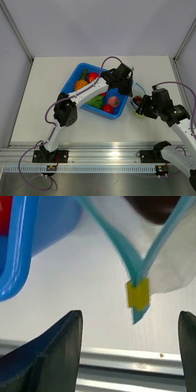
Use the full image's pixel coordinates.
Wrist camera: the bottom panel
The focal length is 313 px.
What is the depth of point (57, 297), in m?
0.37
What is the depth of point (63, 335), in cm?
10.9
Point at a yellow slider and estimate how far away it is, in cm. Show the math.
Position in the image: (138, 292)
Endpoints: (137, 283), (137, 311)
Size in pixels = 311 - 283 = 28 px
Actual size ~ 1.4 cm
Depth = focal length * actual size / size in pixels = 313 * 1.4 / 28 = 15.7 cm
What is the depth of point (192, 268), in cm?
29.4
